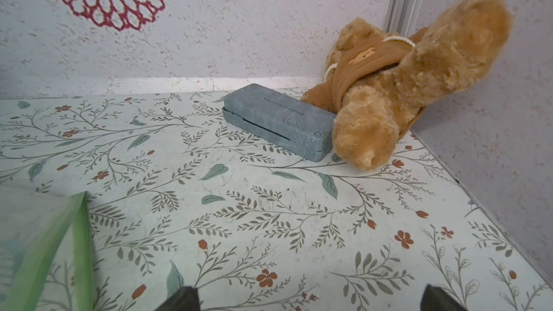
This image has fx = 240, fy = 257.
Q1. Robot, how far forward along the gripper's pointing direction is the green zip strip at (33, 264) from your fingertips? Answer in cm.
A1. 3.5 cm

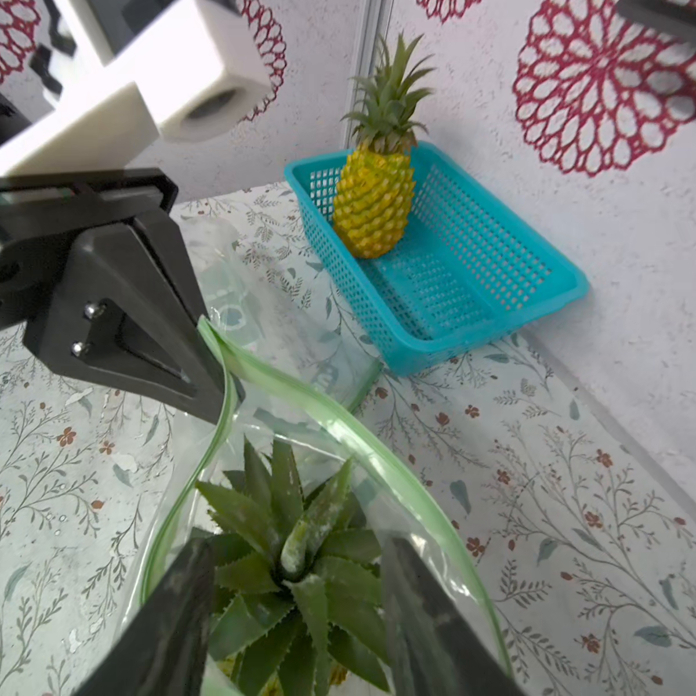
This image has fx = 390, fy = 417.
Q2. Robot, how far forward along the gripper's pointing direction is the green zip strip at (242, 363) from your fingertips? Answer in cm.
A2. 7.2 cm

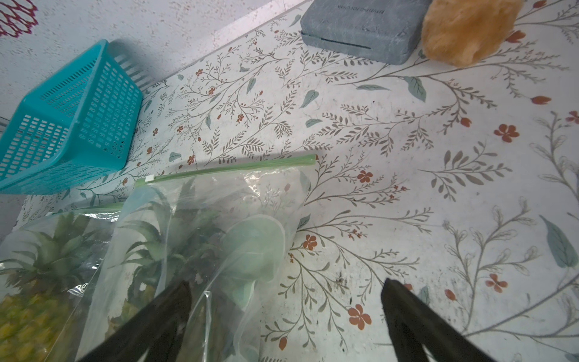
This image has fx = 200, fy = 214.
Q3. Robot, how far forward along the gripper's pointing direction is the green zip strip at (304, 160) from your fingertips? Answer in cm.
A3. 15.9 cm

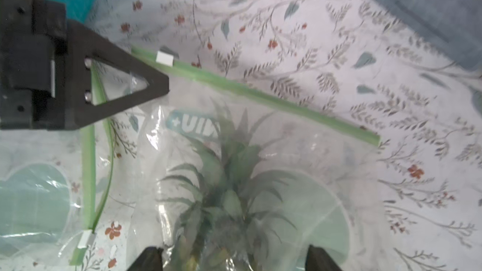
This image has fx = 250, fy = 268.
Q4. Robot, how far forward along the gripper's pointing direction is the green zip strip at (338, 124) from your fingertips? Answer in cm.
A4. 19.1 cm

